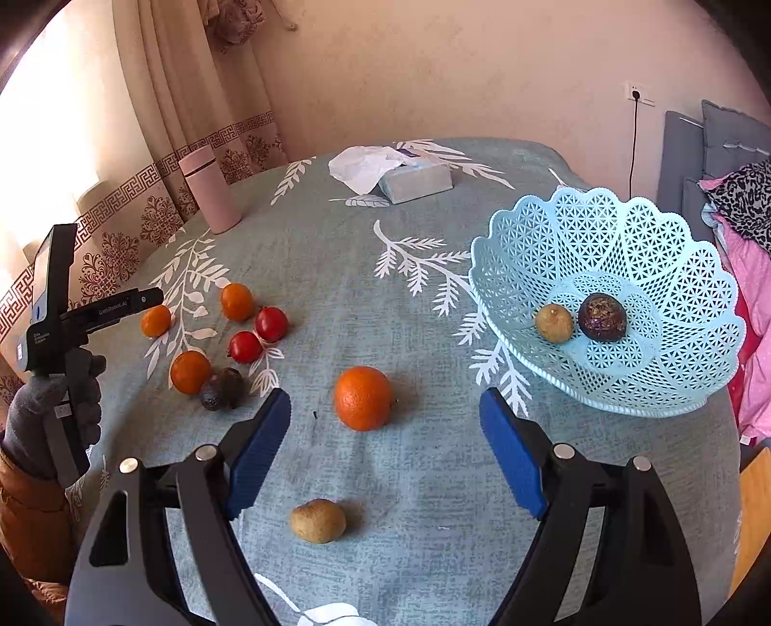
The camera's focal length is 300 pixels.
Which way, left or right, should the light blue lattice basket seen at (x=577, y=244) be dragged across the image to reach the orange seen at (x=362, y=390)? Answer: left
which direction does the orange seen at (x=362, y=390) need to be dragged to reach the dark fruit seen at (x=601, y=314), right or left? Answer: right
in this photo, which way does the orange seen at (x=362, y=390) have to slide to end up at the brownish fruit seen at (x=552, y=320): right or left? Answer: right
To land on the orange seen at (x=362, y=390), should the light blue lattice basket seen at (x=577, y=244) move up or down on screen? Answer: down
